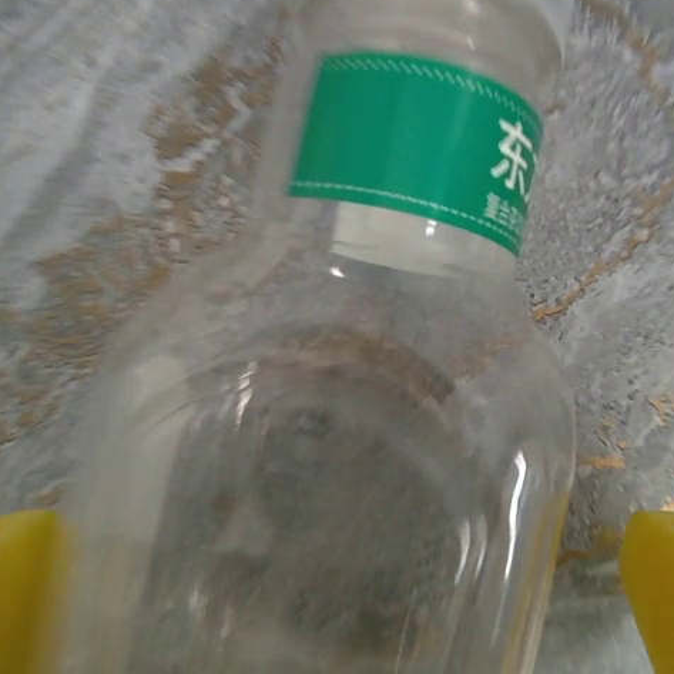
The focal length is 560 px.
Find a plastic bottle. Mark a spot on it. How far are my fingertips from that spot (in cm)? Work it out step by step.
Where the fingertips would meet: at (344, 543), depth ≈ 9.3 cm
Plastic bottle: at (331, 439), depth ≈ 11.3 cm
Ahead = object depth − fingertip depth = 11.3 − 9.3 = 2.0 cm
Right of the fingertips ≈ -0.2 cm
Down from the fingertips ≈ -1.3 cm
Total distance = √(ahead² + right² + down²) = √(2.0² + (-0.2)² + (-1.3)²) = 2.4 cm
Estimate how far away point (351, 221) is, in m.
0.066
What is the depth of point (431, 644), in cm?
11.0
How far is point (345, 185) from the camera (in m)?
0.067
